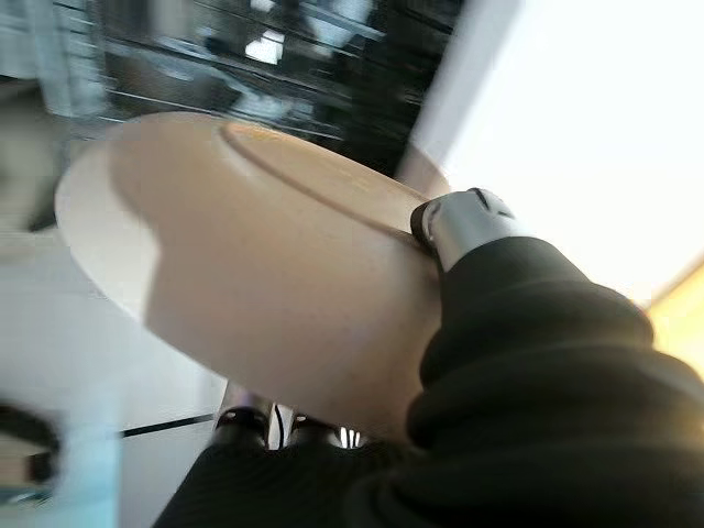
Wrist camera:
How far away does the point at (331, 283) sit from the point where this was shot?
3.2 inches
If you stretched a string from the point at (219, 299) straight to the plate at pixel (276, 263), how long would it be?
0.6 inches
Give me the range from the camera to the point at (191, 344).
3.2 inches
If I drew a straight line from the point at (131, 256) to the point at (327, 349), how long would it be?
2.2 inches
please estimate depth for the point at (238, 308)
3.2 inches
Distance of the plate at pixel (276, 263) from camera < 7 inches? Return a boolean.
True
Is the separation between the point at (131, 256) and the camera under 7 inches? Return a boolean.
True
